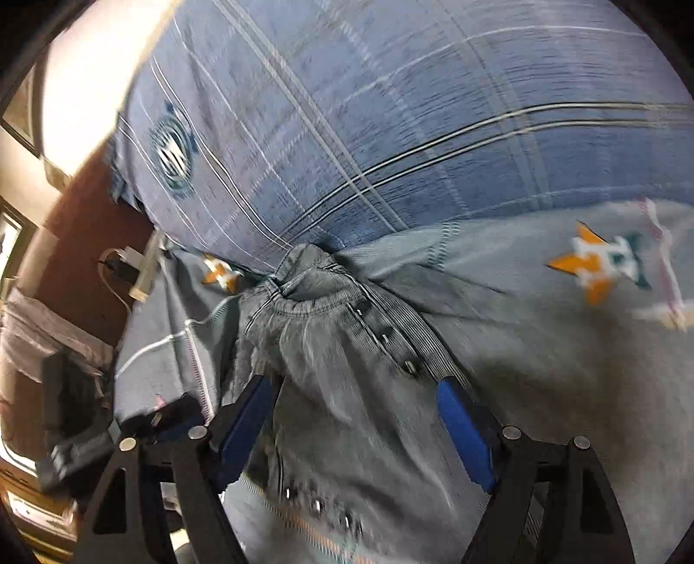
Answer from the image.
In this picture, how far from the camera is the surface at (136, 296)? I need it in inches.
16.8 inches
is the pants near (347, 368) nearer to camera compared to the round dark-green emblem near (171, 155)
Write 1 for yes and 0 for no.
1
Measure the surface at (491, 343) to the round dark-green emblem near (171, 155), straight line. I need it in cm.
44.3 centimeters
